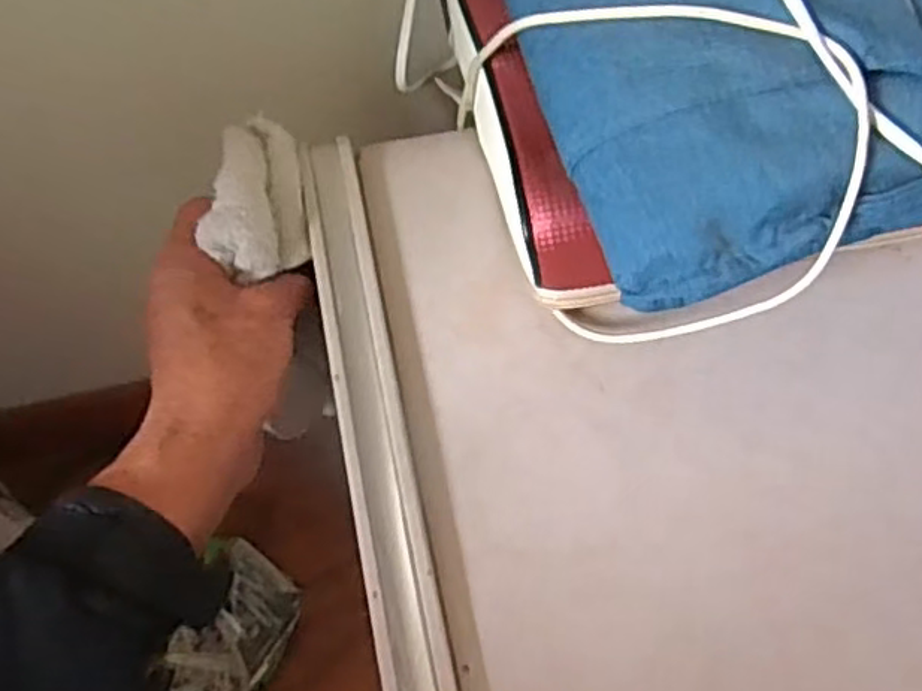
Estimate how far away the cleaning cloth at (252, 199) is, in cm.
41.2
